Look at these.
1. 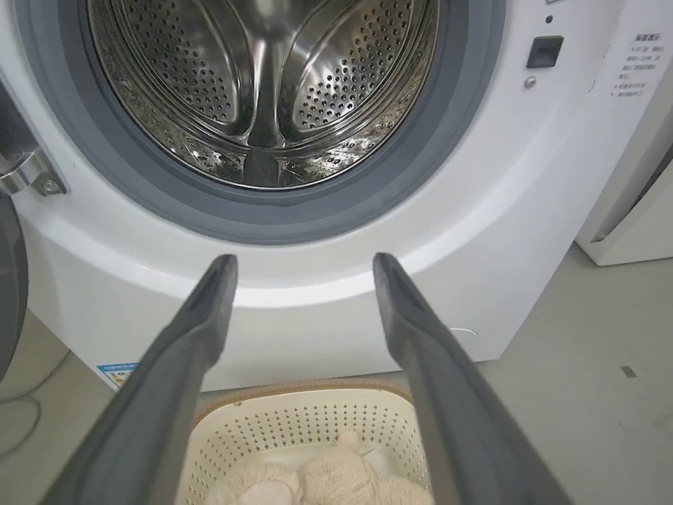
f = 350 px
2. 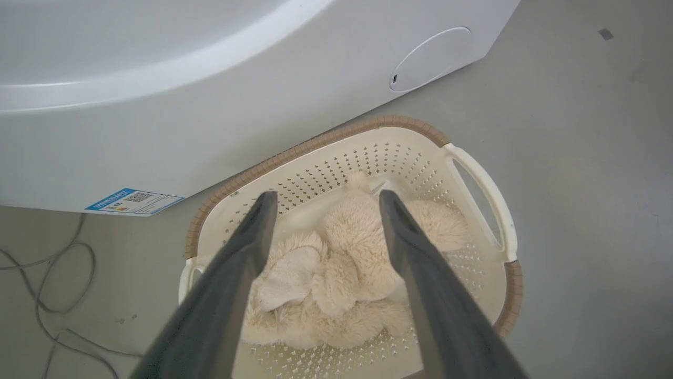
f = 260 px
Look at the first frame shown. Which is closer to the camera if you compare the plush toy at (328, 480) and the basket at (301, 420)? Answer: The plush toy
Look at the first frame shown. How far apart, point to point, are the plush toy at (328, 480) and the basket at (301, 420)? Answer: 9.6cm
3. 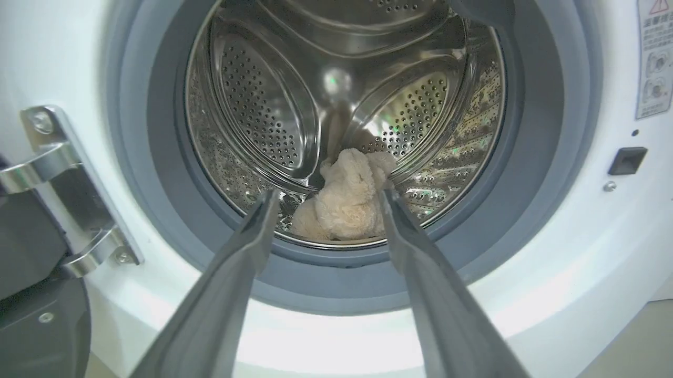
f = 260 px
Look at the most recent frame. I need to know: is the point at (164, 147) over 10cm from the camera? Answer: Yes
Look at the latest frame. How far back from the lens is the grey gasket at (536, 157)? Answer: 19.2cm
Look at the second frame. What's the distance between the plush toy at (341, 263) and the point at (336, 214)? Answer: 5.7cm
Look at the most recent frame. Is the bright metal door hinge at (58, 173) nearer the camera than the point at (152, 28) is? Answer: No
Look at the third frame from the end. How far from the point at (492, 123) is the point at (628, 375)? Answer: 54.4cm
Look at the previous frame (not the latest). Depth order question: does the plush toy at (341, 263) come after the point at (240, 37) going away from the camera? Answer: Yes
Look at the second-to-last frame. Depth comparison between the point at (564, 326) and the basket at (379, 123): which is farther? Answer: The point at (564, 326)
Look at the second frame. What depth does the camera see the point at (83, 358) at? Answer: 44.5cm
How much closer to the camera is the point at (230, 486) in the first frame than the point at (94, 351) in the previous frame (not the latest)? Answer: 10.2cm
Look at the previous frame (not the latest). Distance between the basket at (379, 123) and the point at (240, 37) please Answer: 14.6cm
